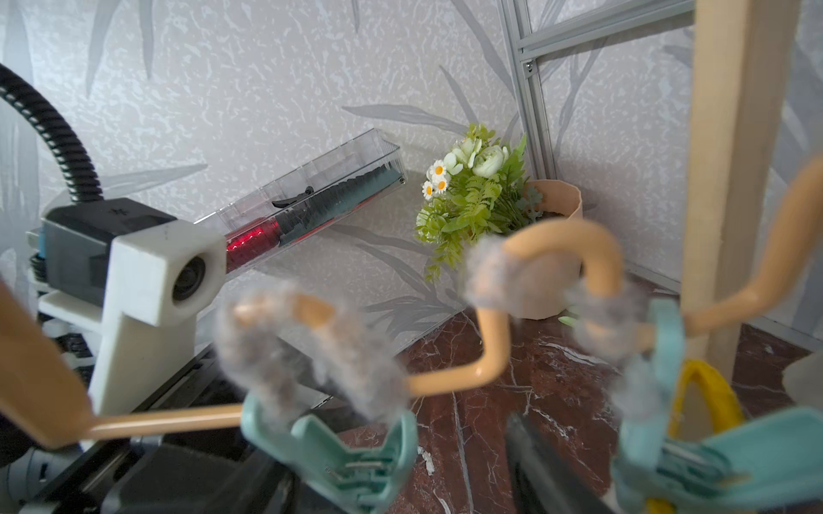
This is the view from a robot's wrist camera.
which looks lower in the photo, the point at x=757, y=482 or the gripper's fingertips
the point at x=757, y=482

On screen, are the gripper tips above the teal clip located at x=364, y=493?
yes

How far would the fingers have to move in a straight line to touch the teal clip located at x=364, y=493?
22 millimeters

